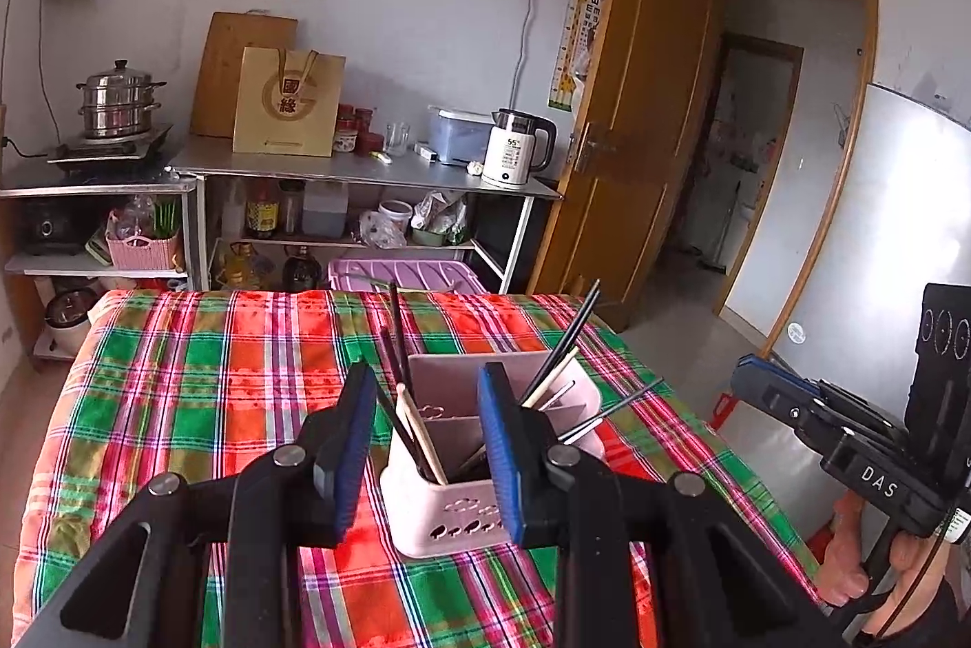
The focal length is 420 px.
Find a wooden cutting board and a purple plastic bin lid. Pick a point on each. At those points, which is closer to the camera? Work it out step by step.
Wooden cutting board: pixel (234, 33), depth ~ 116.4 cm
Purple plastic bin lid: pixel (441, 276), depth ~ 155.1 cm
Comparison: 116.4 < 155.1
Closer to the camera: wooden cutting board
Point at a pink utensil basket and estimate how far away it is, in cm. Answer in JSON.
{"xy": [433, 518], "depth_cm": 26.0}
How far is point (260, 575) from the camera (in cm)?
4.8
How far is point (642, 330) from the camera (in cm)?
214.0
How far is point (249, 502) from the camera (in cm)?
6.3
